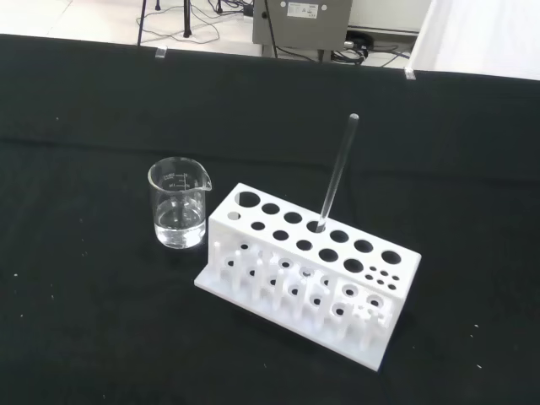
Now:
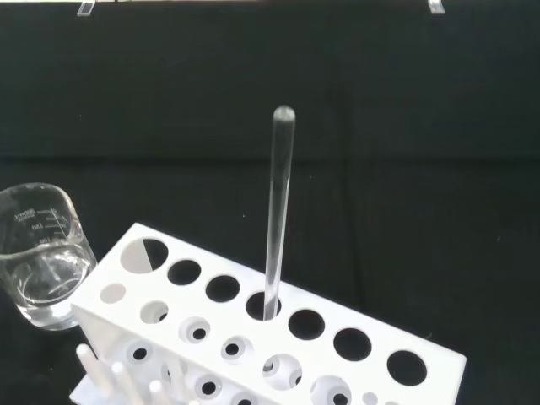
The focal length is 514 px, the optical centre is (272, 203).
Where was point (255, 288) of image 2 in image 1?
[310, 219]
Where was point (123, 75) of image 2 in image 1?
[196, 102]
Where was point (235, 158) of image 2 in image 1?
[278, 161]
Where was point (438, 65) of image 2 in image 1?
[410, 114]
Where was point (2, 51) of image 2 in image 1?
[107, 79]
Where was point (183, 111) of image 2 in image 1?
[240, 129]
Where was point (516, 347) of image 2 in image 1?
[450, 275]
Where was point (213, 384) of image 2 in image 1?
[275, 281]
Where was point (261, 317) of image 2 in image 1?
[314, 231]
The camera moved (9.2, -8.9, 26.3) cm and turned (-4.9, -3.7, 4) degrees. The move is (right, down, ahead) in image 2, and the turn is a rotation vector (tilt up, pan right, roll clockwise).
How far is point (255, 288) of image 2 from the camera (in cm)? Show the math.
Match in image 1: (310, 219)
Lens distortion: small
Corrected for the turn = (310, 219) rotated by (4.9, 3.7, -4) degrees = (343, 171)
Disparity in y = 171 - 288 = -117 px
Pixels from centre = 171 - 203 = -32 px
Depth = (focal length * move down - pixels from centre * move ahead) / disparity = (514 * (-8.9) - (-32) * 26.3) / (-117) = (-4574.6 - (-841.6)) / (-117) = -3733 / (-117) = 31.9 cm
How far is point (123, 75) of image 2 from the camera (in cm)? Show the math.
Match in image 1: (196, 102)
Lens distortion: small
Corrected for the turn = (196, 102) rotated by (4.9, 3.7, -4) degrees = (220, 61)
Disparity in x = 220 - 123 = 97 px
Pixels from centre = 220 - 272 = -52 px
Depth = (focal length * move right - pixels from centre * move ahead) / disparity = (514 * 9.2 - (-52) * 26.3) / 97 = (4728.8 - (-1367.6)) / 97 = 6096.4 / 97 = 62.8 cm
